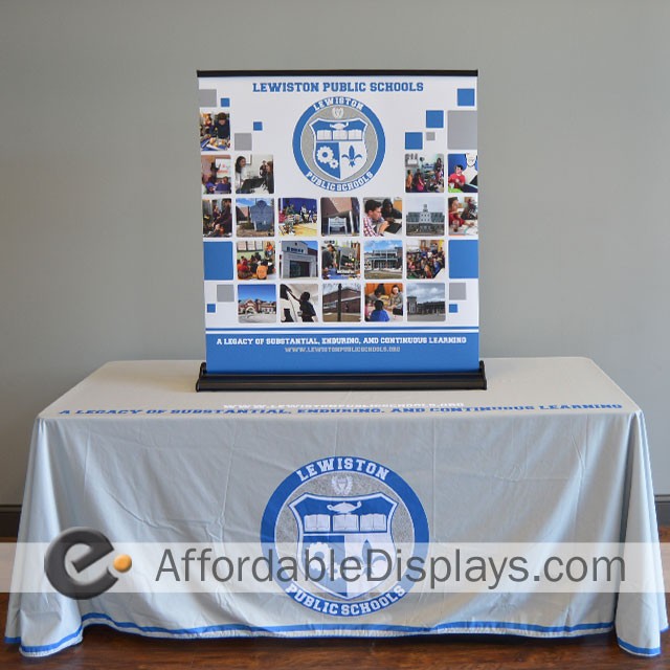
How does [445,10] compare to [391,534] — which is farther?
[445,10]

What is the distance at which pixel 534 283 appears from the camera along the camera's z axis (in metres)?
3.01

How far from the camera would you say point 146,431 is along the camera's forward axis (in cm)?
223

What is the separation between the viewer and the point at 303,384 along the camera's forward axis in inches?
96.3

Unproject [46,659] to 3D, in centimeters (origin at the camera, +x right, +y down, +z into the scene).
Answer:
(-79, 88, 227)

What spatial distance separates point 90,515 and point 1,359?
1049mm

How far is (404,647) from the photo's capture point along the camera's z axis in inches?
91.3

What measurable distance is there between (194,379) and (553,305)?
1.32 m

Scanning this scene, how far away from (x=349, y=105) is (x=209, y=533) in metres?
1.27

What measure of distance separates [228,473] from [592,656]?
1.10m

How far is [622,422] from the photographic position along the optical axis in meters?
2.21

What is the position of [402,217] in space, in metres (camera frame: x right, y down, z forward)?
(0.20, -0.34, 2.44)

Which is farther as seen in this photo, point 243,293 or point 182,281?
point 182,281

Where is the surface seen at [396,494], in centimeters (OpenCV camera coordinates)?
(16, 43, 224)

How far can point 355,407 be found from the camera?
229 centimetres

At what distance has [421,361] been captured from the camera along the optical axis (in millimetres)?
2500

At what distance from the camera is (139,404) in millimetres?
2355

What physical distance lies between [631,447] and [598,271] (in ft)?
3.14

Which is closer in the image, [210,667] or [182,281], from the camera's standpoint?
[210,667]

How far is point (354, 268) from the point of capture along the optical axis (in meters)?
2.45

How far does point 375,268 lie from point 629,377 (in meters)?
1.19
